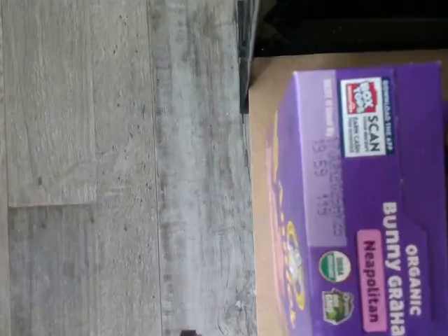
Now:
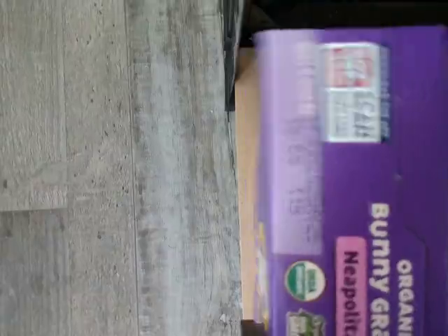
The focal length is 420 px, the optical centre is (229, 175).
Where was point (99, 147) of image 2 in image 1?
[125, 147]
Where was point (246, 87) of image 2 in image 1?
[258, 92]
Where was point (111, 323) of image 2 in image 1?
[136, 307]
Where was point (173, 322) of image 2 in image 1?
[193, 307]
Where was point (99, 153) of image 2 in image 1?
[125, 153]
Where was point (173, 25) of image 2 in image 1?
[191, 34]
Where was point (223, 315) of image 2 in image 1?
[238, 301]
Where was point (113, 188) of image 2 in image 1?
[138, 185]
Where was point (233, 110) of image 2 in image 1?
[247, 113]
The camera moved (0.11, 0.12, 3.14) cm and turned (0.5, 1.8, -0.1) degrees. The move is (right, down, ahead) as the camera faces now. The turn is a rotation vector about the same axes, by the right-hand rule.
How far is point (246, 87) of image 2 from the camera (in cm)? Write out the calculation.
Same point in image 1: (258, 92)
Lens distortion: small
With the camera's turn undone = (258, 92) rotated by (-0.5, -1.8, 0.1) degrees = (245, 96)
Shift in y = 96 - 87 = 9 px, too small to triangulate
Depth by eye ≈ 30.7 cm
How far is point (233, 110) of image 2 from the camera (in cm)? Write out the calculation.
Same point in image 1: (247, 113)
Lens distortion: small
With the camera's turn undone = (247, 113) rotated by (-0.5, -1.8, 0.1) degrees = (234, 117)
Shift in y = 117 - 110 = 7 px, too small to triangulate
Depth by eye ≈ 37.4 cm
